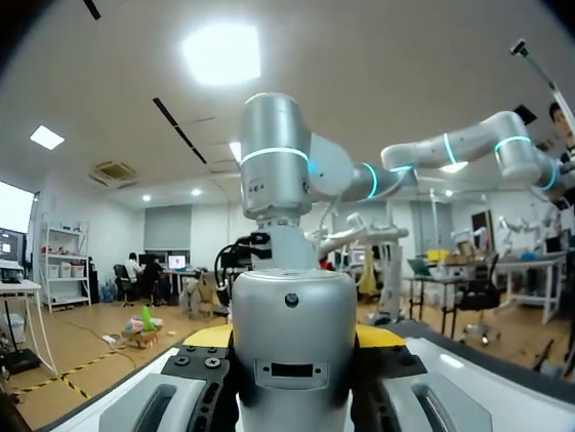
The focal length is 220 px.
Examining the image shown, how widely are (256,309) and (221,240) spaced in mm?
4855

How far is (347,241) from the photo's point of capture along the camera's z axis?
1.421m

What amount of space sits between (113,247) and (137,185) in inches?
62.98

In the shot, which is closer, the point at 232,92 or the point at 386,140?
the point at 232,92

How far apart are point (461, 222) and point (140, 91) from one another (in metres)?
6.372

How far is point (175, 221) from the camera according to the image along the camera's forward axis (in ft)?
15.459

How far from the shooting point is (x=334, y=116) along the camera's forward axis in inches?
95.75

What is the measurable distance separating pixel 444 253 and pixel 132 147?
19.305 ft

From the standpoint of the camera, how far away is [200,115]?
7.345 feet

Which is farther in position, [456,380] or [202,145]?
[202,145]

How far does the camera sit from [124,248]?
4106 millimetres

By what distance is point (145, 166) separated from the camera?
3194 mm

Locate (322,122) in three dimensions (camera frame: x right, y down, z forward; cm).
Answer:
(42.9, -119.8, 256.9)

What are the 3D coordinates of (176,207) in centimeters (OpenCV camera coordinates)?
(-268.3, -23.9, 478.8)

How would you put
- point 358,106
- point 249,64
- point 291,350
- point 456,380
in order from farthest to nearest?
1. point 358,106
2. point 249,64
3. point 456,380
4. point 291,350

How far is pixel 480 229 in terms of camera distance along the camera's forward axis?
141.32 inches

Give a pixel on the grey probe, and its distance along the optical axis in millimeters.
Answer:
[293,360], 63 millimeters

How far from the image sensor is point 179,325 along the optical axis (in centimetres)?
262.9
